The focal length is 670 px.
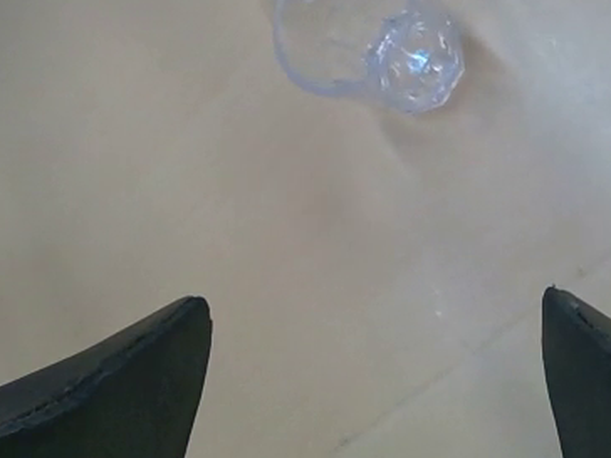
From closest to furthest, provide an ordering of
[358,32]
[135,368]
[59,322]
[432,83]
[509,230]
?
[135,368] < [509,230] < [432,83] < [358,32] < [59,322]

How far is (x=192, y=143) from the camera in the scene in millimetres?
393

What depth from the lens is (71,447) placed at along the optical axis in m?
0.092

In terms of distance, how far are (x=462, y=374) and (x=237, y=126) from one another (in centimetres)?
18.3

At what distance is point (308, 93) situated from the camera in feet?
1.139

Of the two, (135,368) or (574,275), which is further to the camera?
(574,275)

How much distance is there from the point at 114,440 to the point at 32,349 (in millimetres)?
395

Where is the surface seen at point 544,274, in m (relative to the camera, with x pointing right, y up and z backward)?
(0.100, -0.019, -0.268)

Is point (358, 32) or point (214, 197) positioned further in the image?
point (214, 197)

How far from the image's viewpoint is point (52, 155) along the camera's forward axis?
1.539ft

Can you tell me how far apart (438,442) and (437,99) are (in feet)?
0.511

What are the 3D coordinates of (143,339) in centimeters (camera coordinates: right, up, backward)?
(-2.7, -1.9, -11.7)

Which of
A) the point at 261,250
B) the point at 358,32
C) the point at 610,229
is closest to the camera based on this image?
the point at 610,229

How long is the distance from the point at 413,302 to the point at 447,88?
100 millimetres

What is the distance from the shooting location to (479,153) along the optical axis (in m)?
0.289

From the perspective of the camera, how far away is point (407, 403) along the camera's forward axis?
0.302 m

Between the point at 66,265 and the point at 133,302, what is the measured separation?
2.67 inches

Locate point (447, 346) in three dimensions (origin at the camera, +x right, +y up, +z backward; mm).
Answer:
(64, -53, -292)

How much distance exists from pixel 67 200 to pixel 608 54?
34.5 centimetres

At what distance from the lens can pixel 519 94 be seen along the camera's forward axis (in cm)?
27.9

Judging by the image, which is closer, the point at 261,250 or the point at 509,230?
the point at 509,230

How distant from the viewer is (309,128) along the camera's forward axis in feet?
1.132

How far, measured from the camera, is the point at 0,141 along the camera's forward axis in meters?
0.505
